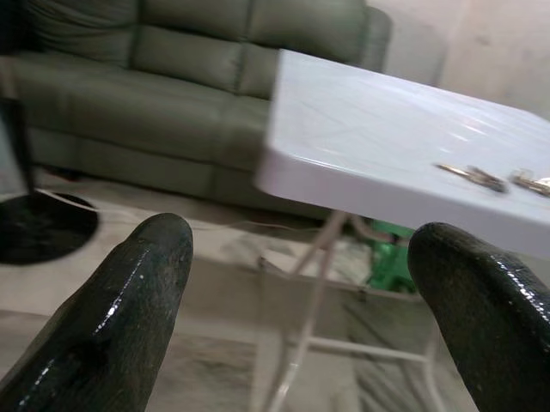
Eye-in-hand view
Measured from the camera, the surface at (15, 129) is 869 mm away.
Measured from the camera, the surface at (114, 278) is 65 mm away.
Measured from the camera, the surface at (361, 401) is 879 mm away.
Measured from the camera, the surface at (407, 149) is 425 mm away.
